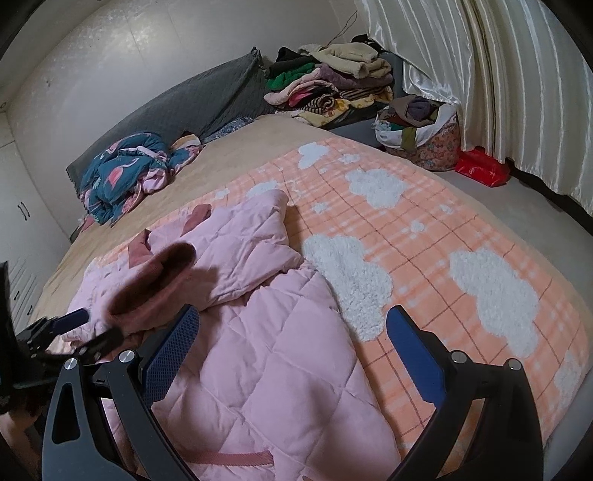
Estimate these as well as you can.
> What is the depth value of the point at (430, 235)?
Approximately 0.267 metres.
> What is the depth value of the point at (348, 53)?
Approximately 1.226 metres.
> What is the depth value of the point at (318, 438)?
Approximately 0.120 metres.
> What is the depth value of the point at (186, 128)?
Approximately 1.634 metres.
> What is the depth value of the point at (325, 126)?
Approximately 1.388 metres.
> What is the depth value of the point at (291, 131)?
Approximately 0.941 metres.
